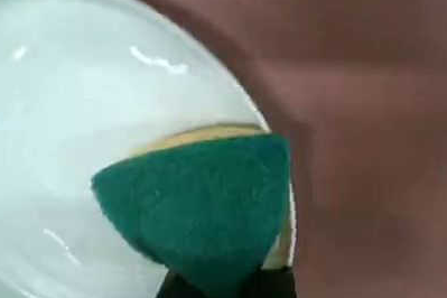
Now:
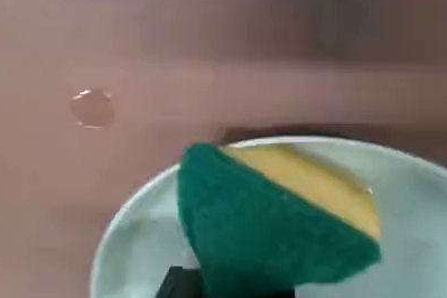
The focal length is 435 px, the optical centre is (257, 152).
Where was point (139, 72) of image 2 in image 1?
out of view
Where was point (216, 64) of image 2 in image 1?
out of view
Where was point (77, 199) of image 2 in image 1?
out of view
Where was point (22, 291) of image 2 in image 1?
out of view
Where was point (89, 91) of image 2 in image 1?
out of view
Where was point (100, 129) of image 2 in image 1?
out of view
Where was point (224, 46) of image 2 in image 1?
out of view
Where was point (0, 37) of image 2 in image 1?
out of view
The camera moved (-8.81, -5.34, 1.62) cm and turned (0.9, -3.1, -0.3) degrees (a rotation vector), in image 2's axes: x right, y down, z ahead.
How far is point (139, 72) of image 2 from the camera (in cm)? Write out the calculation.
In image 1: out of view, so can't triangulate
Depth by eye ≈ 15.5 cm
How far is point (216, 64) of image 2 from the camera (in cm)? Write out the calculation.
In image 1: out of view, so can't triangulate
Depth by eye ≈ 14.7 cm
